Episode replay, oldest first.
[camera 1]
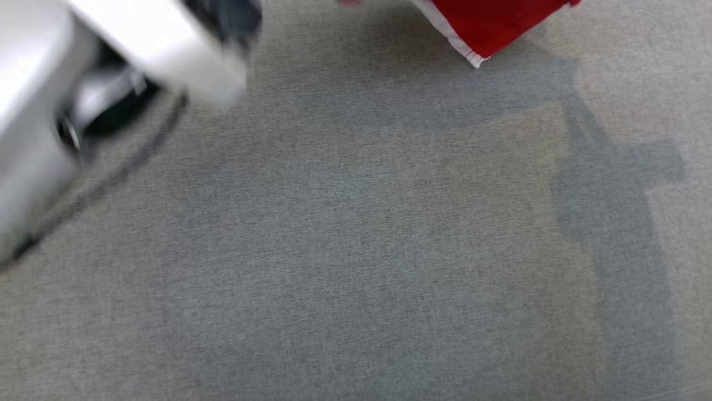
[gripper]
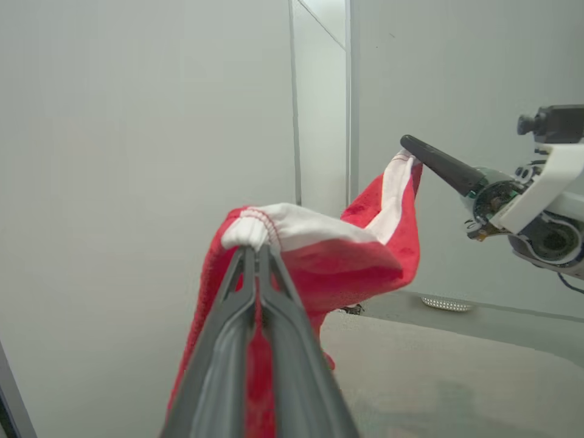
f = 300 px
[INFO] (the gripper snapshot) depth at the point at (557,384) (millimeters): 461
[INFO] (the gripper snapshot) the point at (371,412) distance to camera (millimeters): 385
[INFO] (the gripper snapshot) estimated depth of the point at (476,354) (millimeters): 531
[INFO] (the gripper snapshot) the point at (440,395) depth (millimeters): 420
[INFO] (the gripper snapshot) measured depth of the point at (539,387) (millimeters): 455
